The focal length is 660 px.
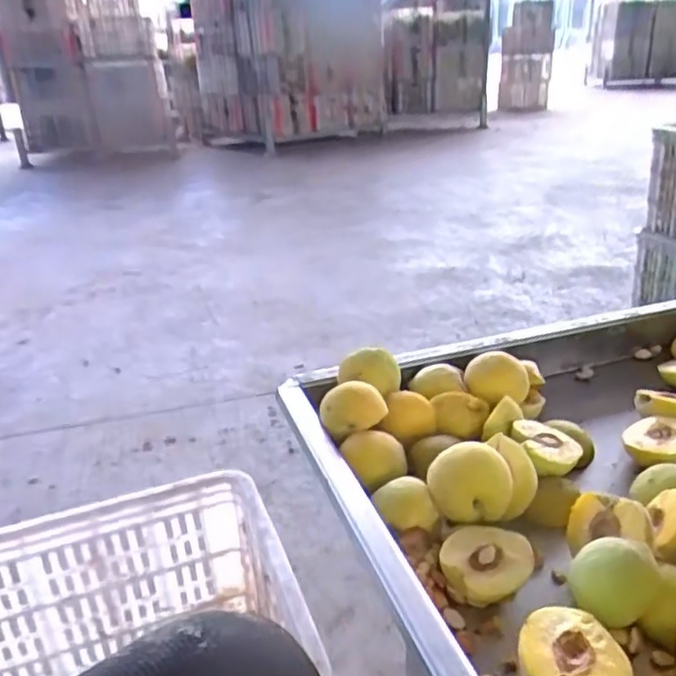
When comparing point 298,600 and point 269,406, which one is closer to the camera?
point 298,600

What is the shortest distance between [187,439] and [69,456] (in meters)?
0.235

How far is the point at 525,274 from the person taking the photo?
7.346ft

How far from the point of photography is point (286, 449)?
1345 millimetres

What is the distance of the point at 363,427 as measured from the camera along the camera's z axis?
562mm

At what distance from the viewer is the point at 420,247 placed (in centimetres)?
255.2

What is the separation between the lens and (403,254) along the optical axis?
247.0 cm

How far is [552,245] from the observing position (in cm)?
249.7

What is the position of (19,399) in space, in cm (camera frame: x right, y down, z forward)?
(-75.9, 14.7, 156.1)

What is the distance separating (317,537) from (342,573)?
0.277 feet

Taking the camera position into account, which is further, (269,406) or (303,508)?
(269,406)

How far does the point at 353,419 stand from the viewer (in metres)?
0.562

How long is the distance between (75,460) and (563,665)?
1141 mm

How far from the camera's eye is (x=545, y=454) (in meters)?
0.548

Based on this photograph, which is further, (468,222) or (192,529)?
(468,222)

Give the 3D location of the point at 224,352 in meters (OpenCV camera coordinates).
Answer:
(-0.310, 0.039, 1.791)

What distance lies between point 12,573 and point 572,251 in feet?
7.301

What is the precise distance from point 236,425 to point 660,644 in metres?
1.092

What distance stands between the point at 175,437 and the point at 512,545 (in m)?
1.074

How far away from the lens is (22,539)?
2.414 feet

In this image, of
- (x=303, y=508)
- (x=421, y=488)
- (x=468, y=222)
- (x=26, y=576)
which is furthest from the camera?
(x=468, y=222)

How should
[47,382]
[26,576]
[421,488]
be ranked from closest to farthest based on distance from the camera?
1. [421,488]
2. [26,576]
3. [47,382]

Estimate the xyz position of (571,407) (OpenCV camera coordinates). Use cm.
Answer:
(26.7, 8.0, 74.9)
